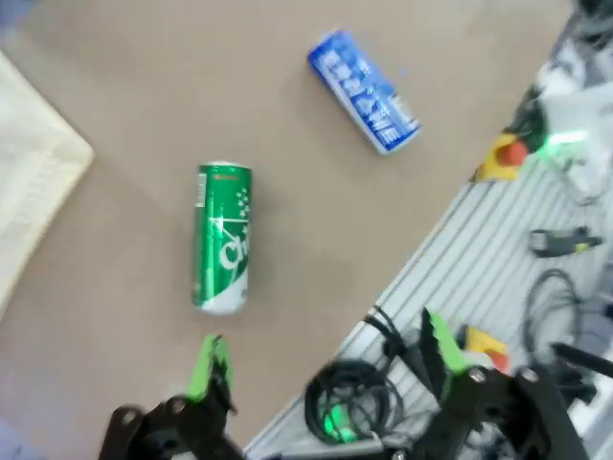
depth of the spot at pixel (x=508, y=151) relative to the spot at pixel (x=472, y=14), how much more ~7.1 cm
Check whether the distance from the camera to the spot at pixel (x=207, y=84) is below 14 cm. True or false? False
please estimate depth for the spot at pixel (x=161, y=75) ~32.7 cm
